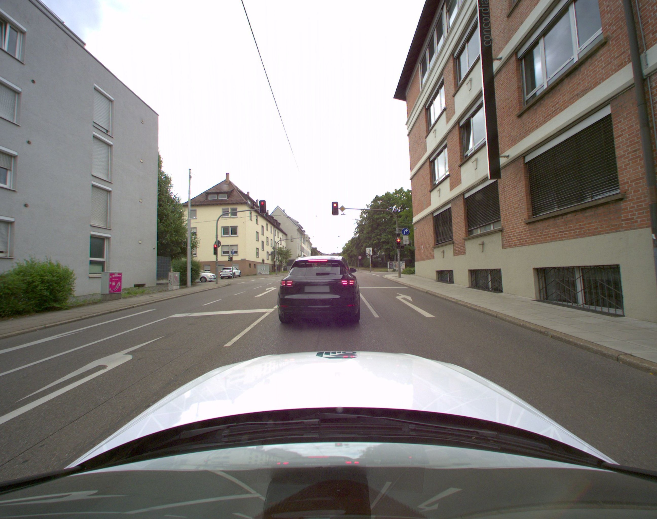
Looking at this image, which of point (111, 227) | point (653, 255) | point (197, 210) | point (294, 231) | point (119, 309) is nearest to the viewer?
point (653, 255)

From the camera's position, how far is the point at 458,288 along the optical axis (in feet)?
37.1

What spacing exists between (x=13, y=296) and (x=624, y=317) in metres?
16.8

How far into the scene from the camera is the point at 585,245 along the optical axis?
6313 millimetres

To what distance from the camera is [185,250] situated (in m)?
21.1

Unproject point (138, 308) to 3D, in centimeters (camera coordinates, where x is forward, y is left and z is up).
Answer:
(999, 790, -200)

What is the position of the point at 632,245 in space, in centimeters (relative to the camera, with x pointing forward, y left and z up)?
(533, -649, 28)

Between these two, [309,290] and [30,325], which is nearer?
[309,290]

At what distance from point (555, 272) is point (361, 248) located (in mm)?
44474

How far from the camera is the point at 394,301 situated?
8.99 meters

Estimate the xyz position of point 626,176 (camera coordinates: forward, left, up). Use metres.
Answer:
(5.42, -6.46, 1.78)

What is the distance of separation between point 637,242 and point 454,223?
8.13 meters

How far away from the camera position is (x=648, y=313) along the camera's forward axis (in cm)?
507

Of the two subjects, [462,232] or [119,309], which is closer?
[119,309]

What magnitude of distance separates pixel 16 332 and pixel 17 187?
25.9 ft

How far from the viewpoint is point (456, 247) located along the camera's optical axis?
13.0 metres

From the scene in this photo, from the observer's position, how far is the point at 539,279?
790cm

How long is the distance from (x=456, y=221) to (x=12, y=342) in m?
16.2

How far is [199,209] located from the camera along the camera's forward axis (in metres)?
38.0

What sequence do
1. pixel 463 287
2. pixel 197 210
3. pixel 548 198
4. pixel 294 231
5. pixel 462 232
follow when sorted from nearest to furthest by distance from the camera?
pixel 548 198 → pixel 463 287 → pixel 462 232 → pixel 197 210 → pixel 294 231

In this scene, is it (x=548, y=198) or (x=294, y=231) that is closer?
(x=548, y=198)

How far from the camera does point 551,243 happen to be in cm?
728

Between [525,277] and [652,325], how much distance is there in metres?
3.57
